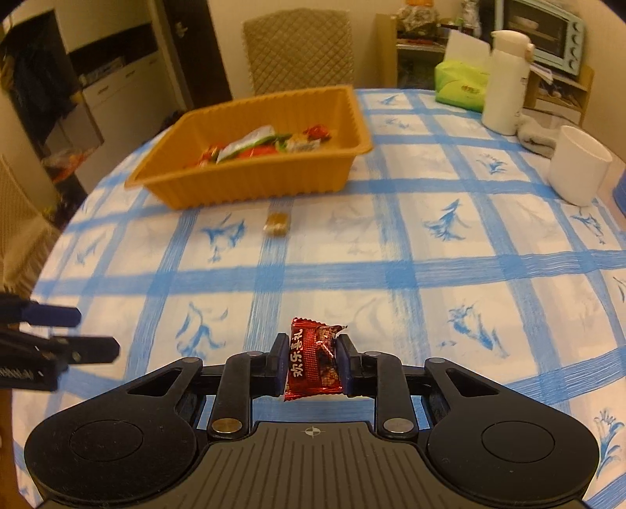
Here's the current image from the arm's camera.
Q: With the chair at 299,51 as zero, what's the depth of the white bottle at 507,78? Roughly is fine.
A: about -617mm
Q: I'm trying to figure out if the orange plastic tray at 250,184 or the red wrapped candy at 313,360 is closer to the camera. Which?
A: the red wrapped candy
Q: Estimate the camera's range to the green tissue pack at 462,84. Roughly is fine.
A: about 414mm
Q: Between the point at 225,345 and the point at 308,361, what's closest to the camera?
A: the point at 308,361
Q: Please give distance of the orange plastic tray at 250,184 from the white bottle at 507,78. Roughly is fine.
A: about 425mm
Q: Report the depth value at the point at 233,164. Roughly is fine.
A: about 257mm
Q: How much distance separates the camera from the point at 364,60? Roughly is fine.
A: about 1082mm
